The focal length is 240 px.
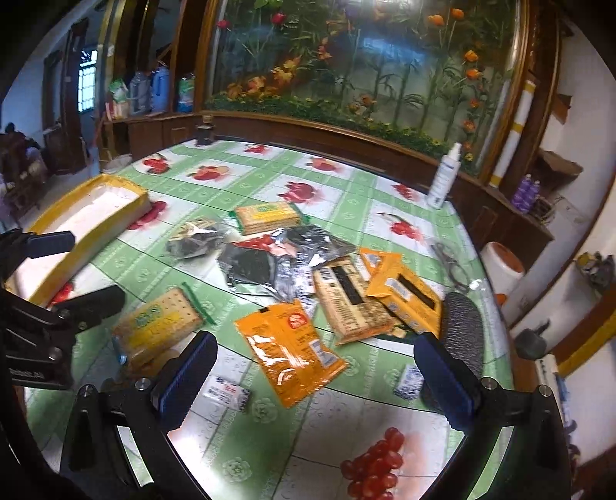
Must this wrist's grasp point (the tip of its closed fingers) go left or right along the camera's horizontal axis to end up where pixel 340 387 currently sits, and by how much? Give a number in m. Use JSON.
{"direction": "right", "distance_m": 0.022}

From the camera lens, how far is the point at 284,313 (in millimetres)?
213

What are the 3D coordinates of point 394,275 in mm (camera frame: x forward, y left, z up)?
(244, -86, -12)

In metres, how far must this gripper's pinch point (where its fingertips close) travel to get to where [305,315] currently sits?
0.087

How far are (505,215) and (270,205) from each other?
129.9 centimetres

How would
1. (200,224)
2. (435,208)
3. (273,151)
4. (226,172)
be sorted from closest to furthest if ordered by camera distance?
(200,224)
(226,172)
(435,208)
(273,151)

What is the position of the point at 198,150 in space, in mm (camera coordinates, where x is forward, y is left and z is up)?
(545, 322, 317)

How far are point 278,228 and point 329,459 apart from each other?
0.944 ft

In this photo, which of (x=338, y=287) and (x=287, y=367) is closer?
(x=287, y=367)

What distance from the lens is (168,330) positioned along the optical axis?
17.5cm

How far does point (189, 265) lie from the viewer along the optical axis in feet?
0.842

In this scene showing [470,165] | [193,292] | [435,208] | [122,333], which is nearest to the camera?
[122,333]

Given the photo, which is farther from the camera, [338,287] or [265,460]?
[338,287]

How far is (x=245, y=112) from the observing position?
114.1cm

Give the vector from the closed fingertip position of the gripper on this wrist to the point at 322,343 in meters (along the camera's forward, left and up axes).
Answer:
(0.069, -0.006, -0.032)

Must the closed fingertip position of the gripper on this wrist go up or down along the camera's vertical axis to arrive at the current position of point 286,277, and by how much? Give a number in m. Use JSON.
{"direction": "up", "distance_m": 0.024}

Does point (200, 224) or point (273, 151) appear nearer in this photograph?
point (200, 224)

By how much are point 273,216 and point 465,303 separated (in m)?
0.274

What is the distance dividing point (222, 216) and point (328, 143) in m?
1.020

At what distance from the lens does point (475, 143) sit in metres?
0.973

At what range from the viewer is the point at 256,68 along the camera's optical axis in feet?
3.227

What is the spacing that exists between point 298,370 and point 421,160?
124.2 cm

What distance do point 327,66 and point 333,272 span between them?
49.51 inches

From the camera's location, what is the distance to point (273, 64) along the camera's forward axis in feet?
3.106

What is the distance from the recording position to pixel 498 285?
903mm

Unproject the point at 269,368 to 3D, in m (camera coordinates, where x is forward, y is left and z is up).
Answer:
(0.179, 0.037, -0.085)

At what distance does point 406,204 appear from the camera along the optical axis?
49.2 centimetres
